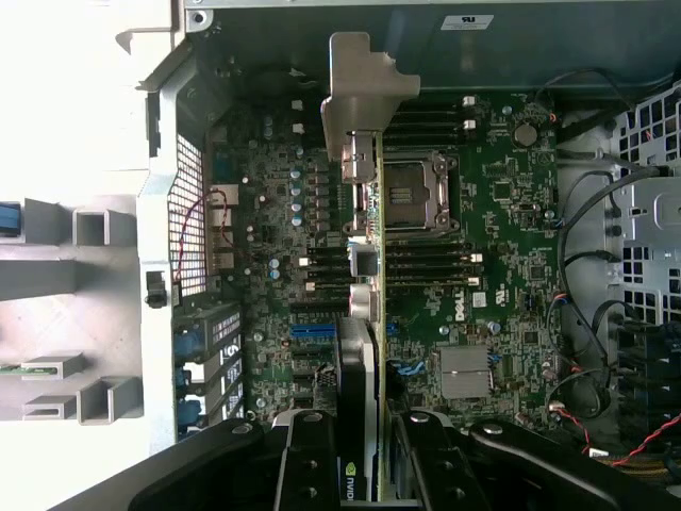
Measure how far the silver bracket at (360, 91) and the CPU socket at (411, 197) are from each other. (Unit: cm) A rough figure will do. around 26 centimetres
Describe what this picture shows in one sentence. A robot gripper holds an Nvidia graphics card above a green Dell motherboard inside an open computer case, with grey holders off to the left.
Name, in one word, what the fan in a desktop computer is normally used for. Cooling
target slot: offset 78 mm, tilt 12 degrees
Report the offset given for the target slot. 78 mm
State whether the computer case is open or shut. Open, with its inside exposed
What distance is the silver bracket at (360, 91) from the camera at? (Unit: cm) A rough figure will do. around 12 centimetres
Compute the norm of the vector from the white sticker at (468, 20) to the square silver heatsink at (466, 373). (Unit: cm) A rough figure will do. around 27 centimetres
